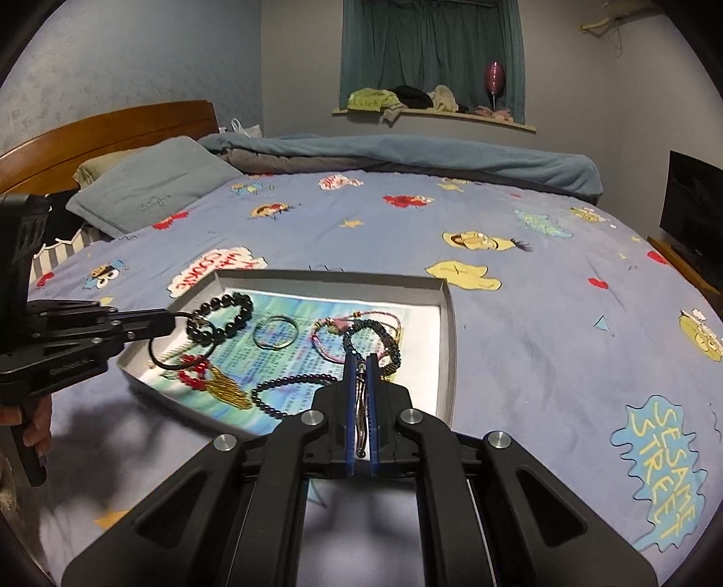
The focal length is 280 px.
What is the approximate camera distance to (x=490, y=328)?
0.829 feet

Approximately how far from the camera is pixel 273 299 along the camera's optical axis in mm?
322

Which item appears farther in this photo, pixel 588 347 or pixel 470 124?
pixel 470 124

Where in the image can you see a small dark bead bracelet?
[294, 379]

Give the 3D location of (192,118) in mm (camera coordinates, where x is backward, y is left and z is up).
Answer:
(-1201, 996, 1076)

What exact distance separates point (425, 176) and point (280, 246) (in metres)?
0.716

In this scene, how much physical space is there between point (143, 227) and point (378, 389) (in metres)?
0.809

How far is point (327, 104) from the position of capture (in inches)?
73.36

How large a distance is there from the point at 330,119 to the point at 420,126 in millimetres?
719

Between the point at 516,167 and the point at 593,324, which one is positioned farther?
the point at 516,167

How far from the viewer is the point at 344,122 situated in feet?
6.337

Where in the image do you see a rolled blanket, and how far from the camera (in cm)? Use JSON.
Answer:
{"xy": [407, 158], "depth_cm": 96.8}

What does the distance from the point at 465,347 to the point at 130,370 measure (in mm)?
330

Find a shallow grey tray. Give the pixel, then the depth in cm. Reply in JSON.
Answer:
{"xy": [335, 276], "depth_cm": 29.9}

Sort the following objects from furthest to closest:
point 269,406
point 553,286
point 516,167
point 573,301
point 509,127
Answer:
point 509,127 → point 516,167 → point 553,286 → point 573,301 → point 269,406

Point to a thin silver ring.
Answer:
(276, 347)

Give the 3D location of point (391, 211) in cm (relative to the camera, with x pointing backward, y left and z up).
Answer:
(-58.8, -7.4, 18.5)

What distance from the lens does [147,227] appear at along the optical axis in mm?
578

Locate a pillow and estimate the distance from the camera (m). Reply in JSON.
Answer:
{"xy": [149, 190], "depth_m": 0.690}

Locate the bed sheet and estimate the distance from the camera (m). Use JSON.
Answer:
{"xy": [520, 343], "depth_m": 0.229}

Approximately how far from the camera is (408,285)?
282 mm

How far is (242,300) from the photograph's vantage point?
31.4 cm

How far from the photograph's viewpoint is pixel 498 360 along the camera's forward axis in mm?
216
